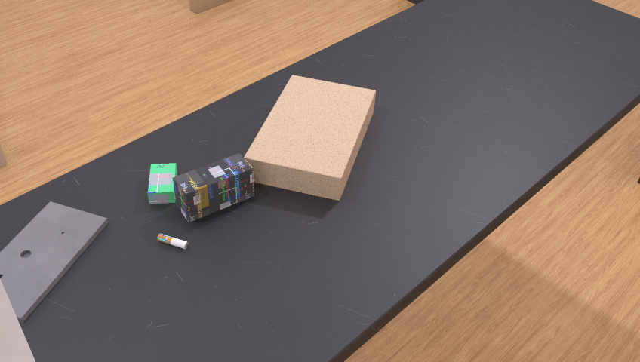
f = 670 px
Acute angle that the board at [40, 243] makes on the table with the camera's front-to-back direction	17 degrees
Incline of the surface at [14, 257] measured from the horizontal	0 degrees
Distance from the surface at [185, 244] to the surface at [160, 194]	104 mm
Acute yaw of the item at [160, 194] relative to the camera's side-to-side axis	84 degrees
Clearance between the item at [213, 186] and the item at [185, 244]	40 mm
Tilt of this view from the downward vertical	49 degrees
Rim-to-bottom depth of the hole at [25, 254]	7 mm
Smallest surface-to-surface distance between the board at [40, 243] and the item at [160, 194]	66 mm
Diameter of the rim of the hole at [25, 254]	14 mm
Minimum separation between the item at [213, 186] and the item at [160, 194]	7 mm
